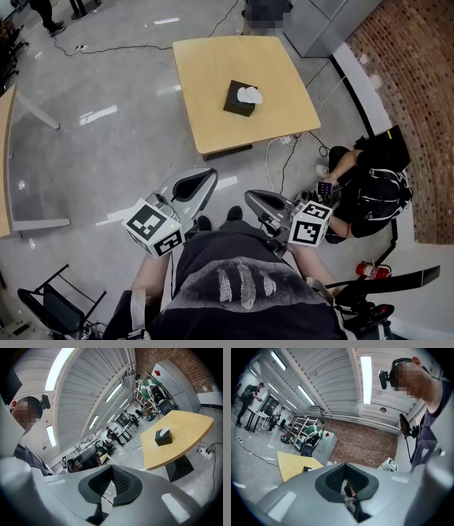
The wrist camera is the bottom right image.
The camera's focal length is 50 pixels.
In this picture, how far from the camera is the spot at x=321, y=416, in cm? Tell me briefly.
The spot at x=321, y=416 sits about 322 cm away.
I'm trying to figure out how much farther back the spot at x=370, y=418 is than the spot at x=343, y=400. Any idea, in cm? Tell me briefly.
by 37 cm
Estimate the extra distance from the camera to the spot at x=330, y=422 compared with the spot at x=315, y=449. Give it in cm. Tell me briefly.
By about 114 cm.
